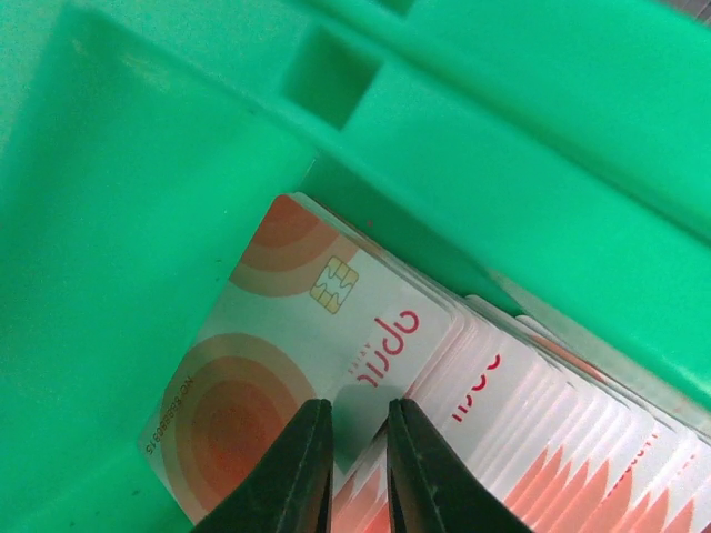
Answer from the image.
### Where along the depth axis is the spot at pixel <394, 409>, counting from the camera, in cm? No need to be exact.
About 9 cm.

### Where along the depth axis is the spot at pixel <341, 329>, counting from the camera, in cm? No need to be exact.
About 10 cm.

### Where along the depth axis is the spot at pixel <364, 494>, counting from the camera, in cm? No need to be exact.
About 10 cm.

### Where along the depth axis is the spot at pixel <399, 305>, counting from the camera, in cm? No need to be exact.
About 10 cm.

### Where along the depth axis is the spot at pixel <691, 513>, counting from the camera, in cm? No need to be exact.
About 10 cm.

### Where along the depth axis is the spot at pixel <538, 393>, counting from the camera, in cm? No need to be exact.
About 10 cm.

